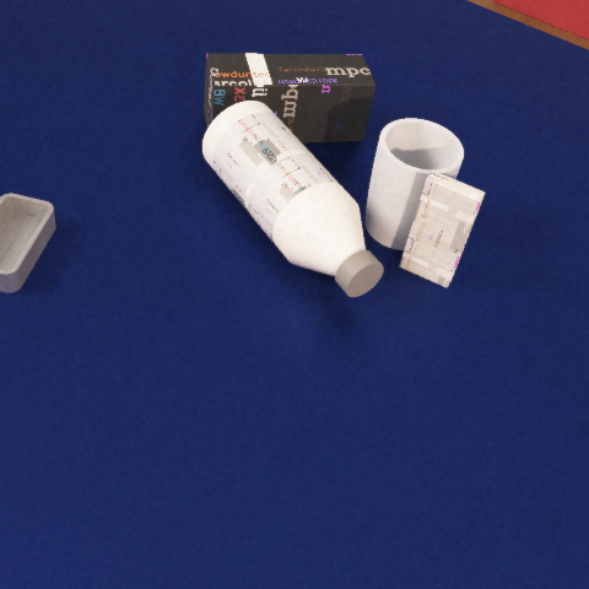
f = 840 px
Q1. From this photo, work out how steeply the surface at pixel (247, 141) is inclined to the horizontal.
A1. 32°.

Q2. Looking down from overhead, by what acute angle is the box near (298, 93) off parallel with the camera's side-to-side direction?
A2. 12°.

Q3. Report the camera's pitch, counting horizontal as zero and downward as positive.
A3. 48°.

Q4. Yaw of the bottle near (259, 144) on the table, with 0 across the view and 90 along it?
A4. 57°.

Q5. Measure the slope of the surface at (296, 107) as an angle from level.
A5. 90°.

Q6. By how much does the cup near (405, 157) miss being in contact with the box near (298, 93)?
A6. 7.0 centimeters.

